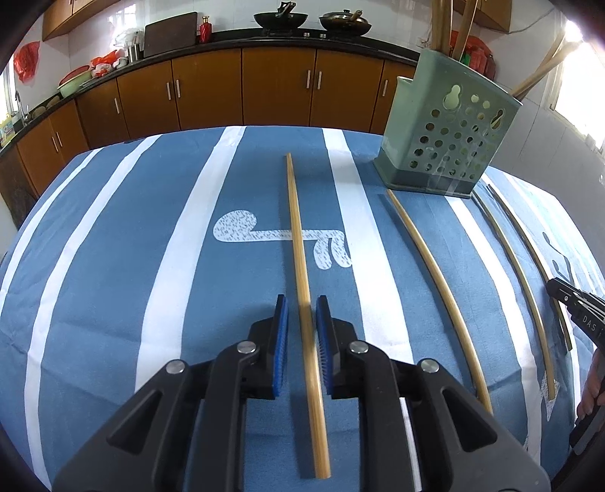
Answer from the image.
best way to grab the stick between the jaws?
Close gently across its thin sides
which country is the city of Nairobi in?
Nairobi is in Kenya.
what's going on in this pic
A wrist or gripper camera looks down at wooden sticks and a green perforated holder on a blue and white table, with kitchen cabinets and a dark counter behind.
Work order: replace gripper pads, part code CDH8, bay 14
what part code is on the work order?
CDH8
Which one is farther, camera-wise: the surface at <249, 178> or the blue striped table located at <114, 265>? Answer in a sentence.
That's the surface at <249, 178>.
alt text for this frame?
A gripper's open jaws on either side of a thin wooden stick on a striped tablecloth in a kitchen.
